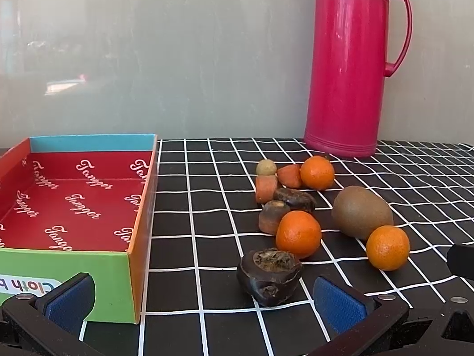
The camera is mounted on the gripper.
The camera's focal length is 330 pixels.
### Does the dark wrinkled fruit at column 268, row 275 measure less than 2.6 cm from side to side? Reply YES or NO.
NO

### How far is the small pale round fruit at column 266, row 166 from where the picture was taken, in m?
0.412

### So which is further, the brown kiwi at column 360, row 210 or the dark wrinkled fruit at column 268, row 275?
brown kiwi

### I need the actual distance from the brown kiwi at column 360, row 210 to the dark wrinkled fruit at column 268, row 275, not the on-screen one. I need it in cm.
12.2

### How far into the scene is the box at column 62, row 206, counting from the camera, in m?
0.339

